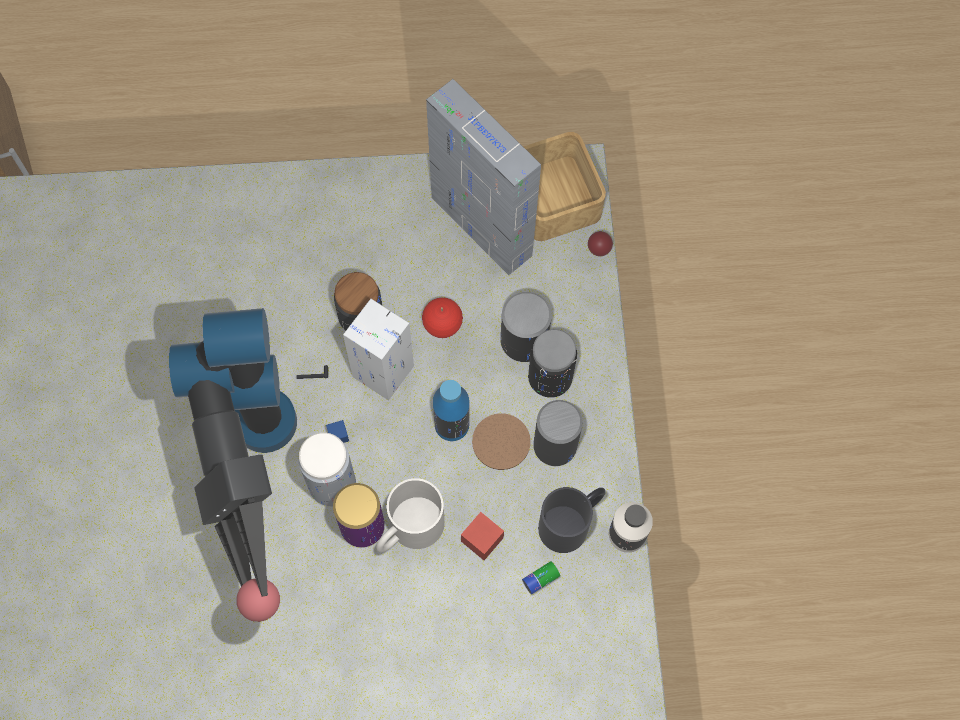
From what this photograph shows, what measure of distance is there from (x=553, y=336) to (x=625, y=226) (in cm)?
126.6

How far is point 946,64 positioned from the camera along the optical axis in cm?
343.5

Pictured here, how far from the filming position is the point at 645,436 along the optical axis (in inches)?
121.97

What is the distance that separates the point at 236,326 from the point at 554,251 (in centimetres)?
59.8

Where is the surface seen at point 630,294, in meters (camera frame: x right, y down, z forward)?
(0.342, -0.149, 3.217)

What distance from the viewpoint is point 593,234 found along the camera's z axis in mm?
2222

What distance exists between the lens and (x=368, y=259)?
2.240 m

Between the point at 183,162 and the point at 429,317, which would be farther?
the point at 183,162

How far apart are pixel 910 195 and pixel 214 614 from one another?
2026 millimetres

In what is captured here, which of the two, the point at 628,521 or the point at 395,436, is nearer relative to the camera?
the point at 628,521

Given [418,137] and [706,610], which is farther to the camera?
[418,137]

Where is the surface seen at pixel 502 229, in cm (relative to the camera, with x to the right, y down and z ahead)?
(3.4, -19.4, 210.8)

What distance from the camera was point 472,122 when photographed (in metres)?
1.981

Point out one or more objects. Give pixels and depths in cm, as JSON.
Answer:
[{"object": "jar", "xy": [325, 466], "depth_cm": 196.1}, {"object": "box", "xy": [482, 176], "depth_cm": 202.3}]

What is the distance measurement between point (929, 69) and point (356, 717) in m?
2.263

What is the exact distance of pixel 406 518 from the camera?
2.089m

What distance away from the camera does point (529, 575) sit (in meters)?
2.044

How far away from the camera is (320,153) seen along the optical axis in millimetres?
3338
